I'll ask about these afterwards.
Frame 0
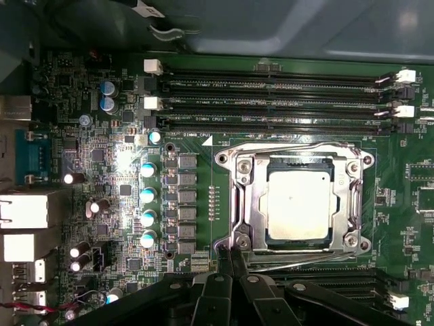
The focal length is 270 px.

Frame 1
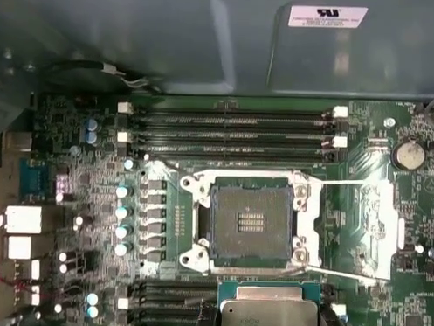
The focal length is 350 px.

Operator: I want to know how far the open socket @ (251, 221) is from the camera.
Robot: 251mm
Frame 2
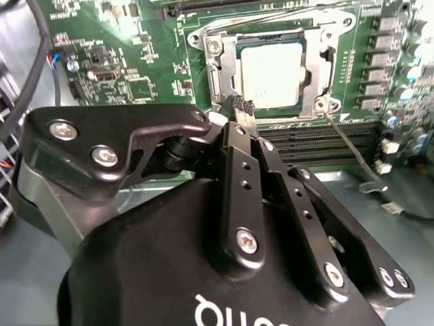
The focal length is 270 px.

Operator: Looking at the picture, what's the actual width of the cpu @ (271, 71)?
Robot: 41mm
